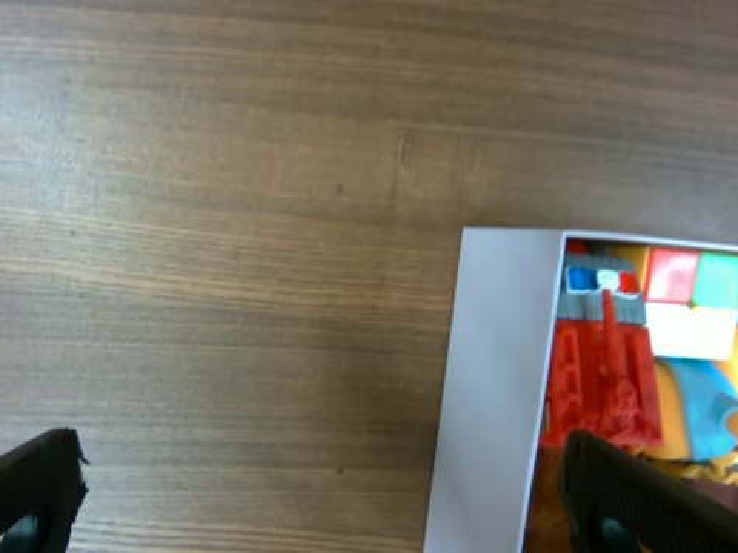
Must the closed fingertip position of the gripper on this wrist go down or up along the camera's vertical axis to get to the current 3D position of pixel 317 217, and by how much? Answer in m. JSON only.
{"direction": "up", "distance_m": 0.064}

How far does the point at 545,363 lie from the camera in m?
0.178

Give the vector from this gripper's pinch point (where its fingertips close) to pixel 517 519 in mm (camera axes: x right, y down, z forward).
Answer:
(63, 55, 92)

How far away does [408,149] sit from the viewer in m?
0.256

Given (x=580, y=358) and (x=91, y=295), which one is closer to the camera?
(x=580, y=358)

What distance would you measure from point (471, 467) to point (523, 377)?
0.064 meters

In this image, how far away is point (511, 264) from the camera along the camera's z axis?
0.681ft

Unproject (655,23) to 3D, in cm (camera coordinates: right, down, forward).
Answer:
(14.9, -13.2, 27.3)

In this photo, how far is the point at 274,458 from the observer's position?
26.0cm

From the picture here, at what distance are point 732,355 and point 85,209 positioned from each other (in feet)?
1.035

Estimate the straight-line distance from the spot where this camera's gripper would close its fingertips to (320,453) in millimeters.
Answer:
181

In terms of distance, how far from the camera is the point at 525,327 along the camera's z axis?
7.64 inches

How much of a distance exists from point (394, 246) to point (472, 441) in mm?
101

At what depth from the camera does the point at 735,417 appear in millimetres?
233

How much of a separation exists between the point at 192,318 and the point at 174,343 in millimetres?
16

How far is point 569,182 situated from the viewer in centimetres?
27.4

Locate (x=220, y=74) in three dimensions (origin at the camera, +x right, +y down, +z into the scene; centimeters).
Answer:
(-7.2, -9.8, 23.5)

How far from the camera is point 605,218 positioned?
28.0cm

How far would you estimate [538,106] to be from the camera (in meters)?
0.266

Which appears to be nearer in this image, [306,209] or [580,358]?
[580,358]

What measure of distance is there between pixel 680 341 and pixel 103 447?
0.919 feet

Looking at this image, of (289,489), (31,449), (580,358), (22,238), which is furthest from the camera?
(289,489)

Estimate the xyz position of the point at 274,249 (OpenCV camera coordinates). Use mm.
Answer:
(-48, -14, 248)

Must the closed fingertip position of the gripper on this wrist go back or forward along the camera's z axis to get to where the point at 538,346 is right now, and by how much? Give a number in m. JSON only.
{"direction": "forward", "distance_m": 0.089}

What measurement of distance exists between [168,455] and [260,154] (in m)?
0.161

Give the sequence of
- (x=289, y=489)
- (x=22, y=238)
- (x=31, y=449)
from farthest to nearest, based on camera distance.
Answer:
(x=289, y=489) → (x=22, y=238) → (x=31, y=449)
